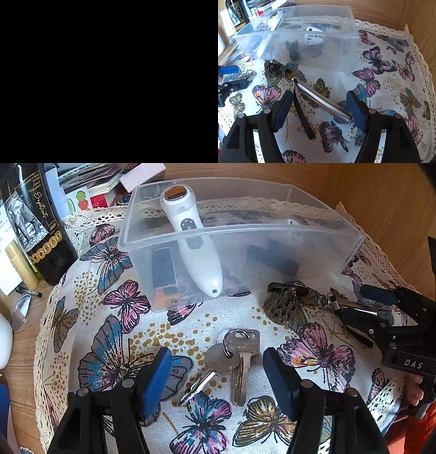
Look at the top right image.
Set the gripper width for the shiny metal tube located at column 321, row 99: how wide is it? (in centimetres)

It's about 1.4 centimetres across.

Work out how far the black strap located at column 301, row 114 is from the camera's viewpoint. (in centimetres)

Looks like 11.8 centimetres.

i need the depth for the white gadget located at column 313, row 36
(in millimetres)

That's 115 millimetres.

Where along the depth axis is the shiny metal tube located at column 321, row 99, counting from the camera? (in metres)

The shiny metal tube located at column 321, row 99 sits about 0.121 metres away.

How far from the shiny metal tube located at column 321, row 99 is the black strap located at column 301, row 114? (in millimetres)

35 millimetres or so.

